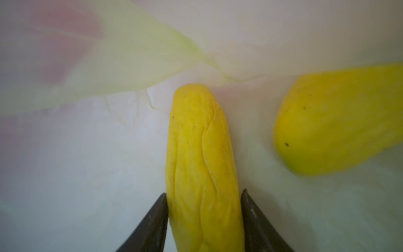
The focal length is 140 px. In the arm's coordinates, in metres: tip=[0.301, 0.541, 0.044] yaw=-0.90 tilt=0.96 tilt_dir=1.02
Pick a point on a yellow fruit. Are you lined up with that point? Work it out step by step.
Yellow fruit: pixel (196, 142)
Spot straight below the gripper: (201, 201)
Error right in the image ≈ 0.006 m, after correcting for the viewing angle (in raw pixels, the point is left of the landing spot)
Error up in the image ≈ 0.032 m
Image right, in the arm's axes = (cos(yaw), sin(yaw)) = (cos(-0.90), sin(-0.90)) = (0.622, -0.783)
Image up, in the arm's axes = (-sin(yaw), cos(yaw)) = (0.783, 0.622)
Move = error right × image right + error up × image up = 0.006 × (0.622, -0.783) + 0.032 × (0.783, 0.622) = (0.029, 0.015) m
Target = tip + move = (0.301, 0.541) + (0.029, 0.015) = (0.330, 0.556) m
Length of the move = √(0.029² + 0.015²) = 0.033 m
Lined up (within 0.02 m)? 0.033 ≥ 0.02, so no
